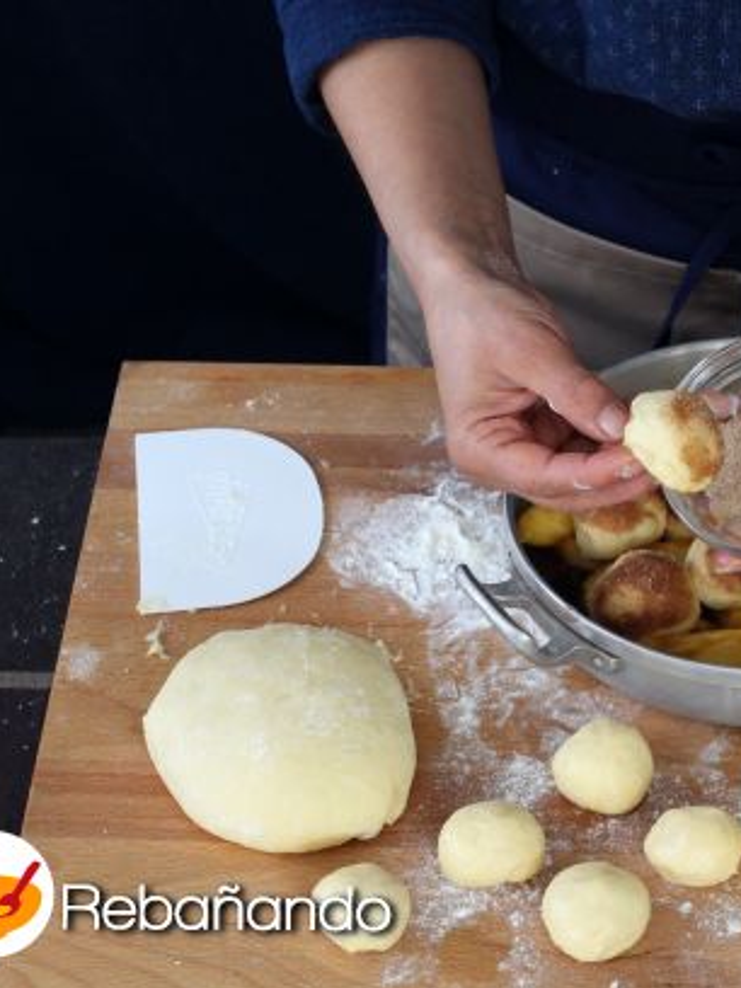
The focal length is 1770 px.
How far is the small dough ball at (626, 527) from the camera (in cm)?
130.1
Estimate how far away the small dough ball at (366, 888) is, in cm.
113.1
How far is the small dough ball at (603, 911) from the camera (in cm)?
110.5
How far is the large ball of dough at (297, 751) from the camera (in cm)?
118.5
